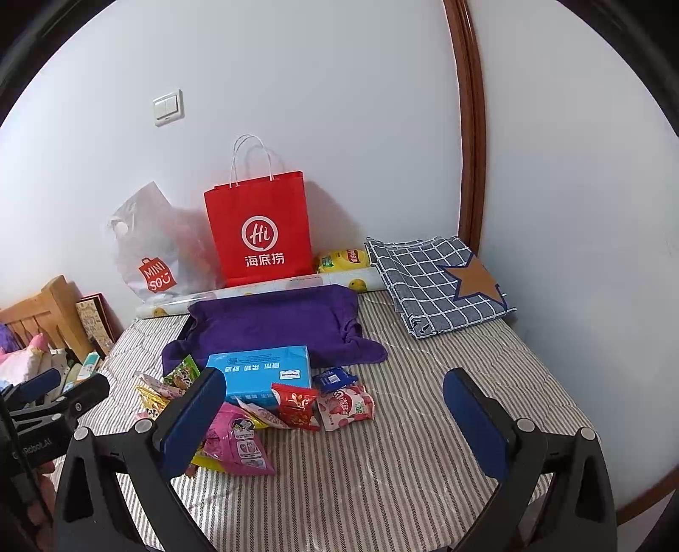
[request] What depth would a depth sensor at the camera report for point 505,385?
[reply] 33.0 centimetres
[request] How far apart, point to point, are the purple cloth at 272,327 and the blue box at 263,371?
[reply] 18.4 centimetres
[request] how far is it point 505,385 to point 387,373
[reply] 19.6 centimetres
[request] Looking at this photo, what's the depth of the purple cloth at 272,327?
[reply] 50.4 centimetres
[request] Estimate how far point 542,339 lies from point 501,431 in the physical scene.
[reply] 57.6 centimetres
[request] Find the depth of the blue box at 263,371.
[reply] 32.6 centimetres
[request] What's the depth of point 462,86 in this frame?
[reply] 47.9 centimetres
